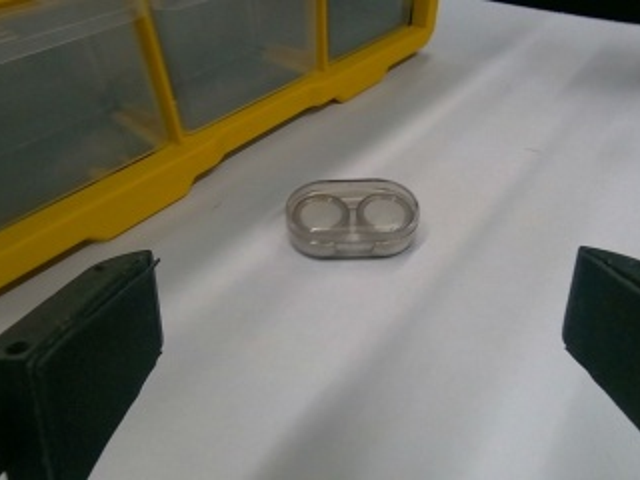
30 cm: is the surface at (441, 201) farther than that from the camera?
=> no
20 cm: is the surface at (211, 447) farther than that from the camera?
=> no
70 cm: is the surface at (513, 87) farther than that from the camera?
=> no
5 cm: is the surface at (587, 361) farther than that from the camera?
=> yes
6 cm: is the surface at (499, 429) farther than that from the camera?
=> yes
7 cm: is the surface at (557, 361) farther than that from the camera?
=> yes
